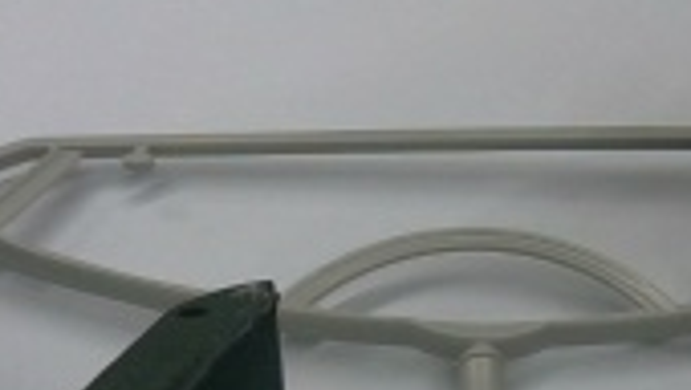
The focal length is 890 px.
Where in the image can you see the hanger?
(477, 322)

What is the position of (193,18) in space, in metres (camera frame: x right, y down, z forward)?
(-0.068, -0.081, 0.441)

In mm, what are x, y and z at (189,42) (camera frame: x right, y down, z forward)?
(-67, -67, 422)

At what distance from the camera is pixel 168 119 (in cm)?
37.2

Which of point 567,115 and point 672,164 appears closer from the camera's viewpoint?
point 672,164

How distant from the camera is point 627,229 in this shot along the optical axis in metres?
0.304

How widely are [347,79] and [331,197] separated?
0.272 feet

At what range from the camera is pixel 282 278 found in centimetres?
29.4

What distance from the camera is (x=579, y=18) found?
0.436m

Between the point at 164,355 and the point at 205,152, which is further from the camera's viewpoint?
the point at 205,152

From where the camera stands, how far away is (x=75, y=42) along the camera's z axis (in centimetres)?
42.3

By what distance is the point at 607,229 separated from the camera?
1.000ft

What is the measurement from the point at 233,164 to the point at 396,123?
0.067m

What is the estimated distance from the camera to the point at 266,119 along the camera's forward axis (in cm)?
37.0

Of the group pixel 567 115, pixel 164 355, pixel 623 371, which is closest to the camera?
pixel 164 355

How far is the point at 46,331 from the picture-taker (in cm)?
28.0

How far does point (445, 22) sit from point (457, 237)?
0.551 feet

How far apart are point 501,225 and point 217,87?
0.475 feet
